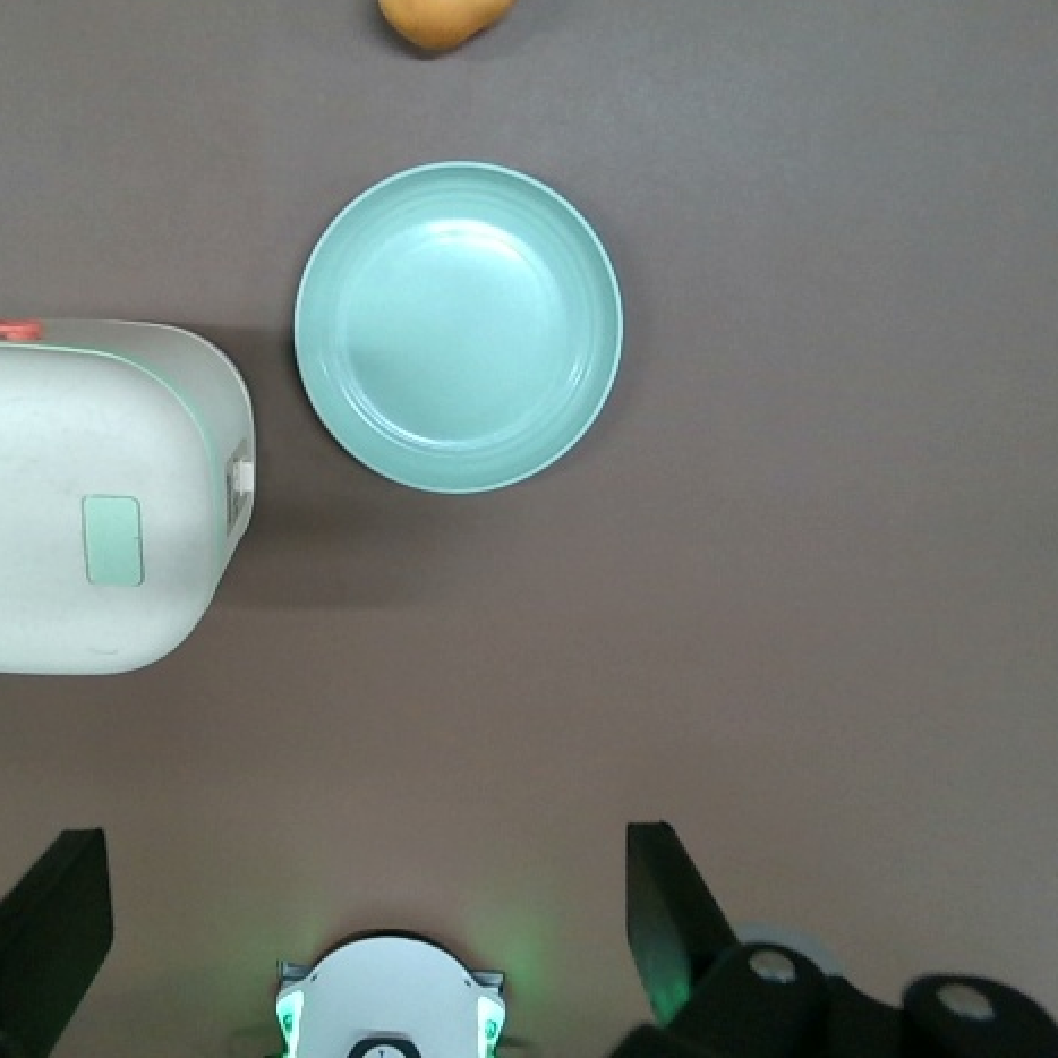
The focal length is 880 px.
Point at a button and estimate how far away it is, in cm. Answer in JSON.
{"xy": [112, 515], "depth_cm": 39.9}
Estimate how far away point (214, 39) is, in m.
0.501
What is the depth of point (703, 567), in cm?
60.2
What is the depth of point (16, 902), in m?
0.115
